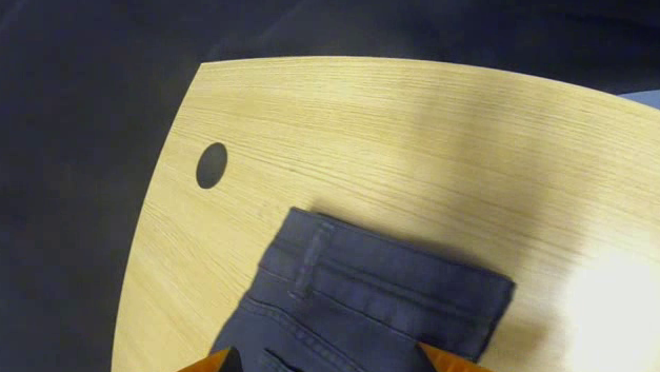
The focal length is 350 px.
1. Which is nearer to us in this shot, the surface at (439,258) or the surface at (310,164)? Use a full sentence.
In the depth comparison of the surface at (439,258) and the surface at (310,164), the closer one is the surface at (439,258).
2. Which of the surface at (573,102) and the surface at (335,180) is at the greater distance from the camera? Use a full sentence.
Of the two, the surface at (573,102) and the surface at (335,180), the farther is the surface at (335,180).
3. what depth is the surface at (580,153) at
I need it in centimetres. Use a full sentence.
The distance from the camera to the surface at (580,153) is 16.0 cm.
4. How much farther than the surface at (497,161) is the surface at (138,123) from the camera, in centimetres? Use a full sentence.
The depth gap between the surface at (497,161) and the farther surface at (138,123) is 20.6 cm.
